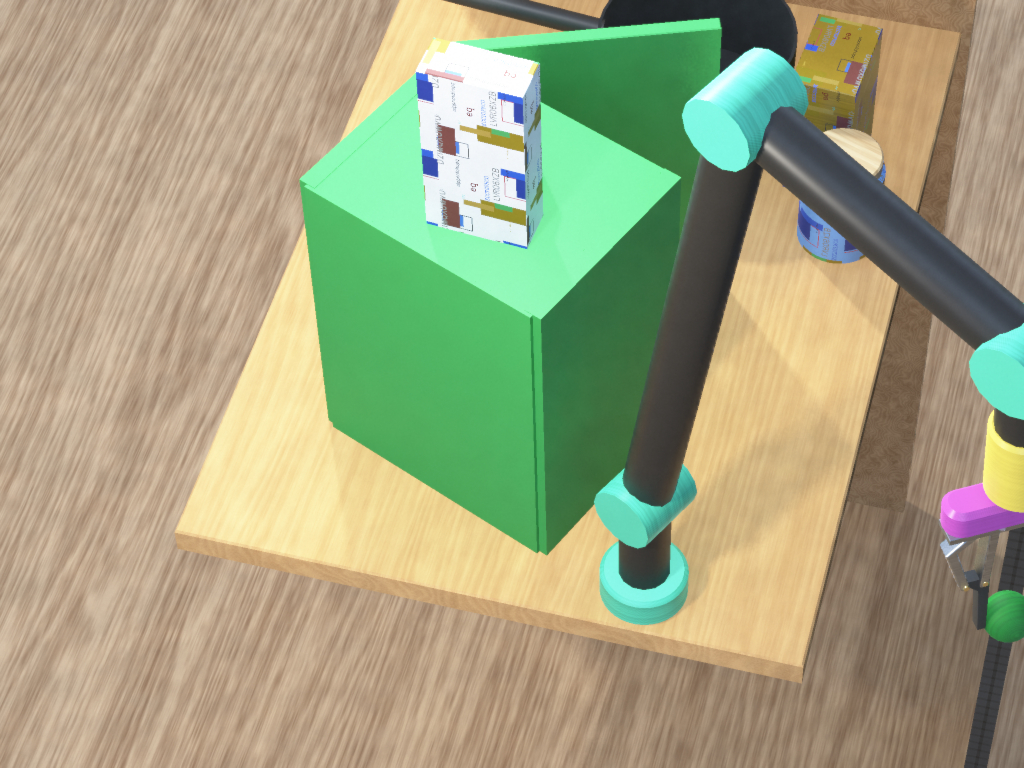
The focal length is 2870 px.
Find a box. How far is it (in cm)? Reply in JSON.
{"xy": [481, 142], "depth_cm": 231.6}
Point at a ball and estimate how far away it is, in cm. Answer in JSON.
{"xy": [1005, 616], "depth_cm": 217.4}
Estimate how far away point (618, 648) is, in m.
3.57
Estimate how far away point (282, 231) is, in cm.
401.5
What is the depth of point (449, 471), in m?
2.62
